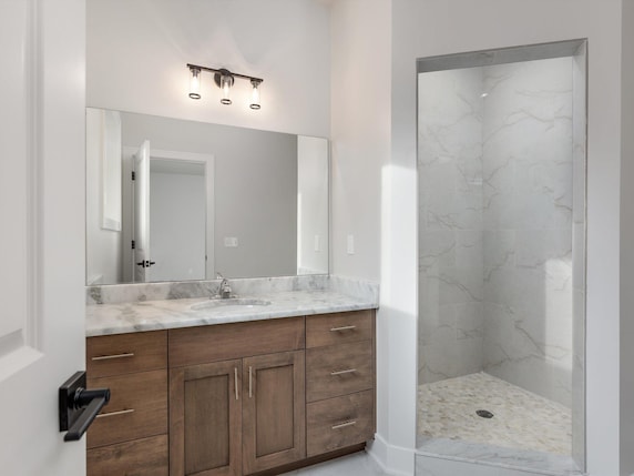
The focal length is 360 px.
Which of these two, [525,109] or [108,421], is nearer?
[108,421]

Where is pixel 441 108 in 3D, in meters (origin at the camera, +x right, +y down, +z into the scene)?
(1.07, -1.11, 3.04)

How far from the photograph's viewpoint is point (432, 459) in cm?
194

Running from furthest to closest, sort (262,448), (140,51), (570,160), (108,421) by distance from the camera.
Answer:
(570,160) > (140,51) > (262,448) > (108,421)

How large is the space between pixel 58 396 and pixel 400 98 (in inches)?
77.5

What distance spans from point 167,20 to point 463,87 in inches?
93.8

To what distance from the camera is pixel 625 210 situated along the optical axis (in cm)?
166

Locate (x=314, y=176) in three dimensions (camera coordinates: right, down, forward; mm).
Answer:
(-19, -453, 2667)

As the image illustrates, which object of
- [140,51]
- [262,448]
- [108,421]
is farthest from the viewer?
[140,51]

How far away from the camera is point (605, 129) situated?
169 centimetres

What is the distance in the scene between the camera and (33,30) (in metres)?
0.52

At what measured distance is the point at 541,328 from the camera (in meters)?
2.79

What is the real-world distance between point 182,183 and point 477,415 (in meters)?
2.53

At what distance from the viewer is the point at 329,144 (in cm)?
271

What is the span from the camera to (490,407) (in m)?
2.60

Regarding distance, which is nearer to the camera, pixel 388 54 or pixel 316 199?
pixel 388 54

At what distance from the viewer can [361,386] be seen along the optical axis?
2099 millimetres

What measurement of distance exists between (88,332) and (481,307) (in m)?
2.99

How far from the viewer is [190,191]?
2.34 meters

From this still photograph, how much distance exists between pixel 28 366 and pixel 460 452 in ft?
7.05

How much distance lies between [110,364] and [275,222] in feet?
4.42

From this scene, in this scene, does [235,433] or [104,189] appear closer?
[235,433]

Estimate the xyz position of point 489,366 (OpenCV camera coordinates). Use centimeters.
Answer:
(155, 116, 321)
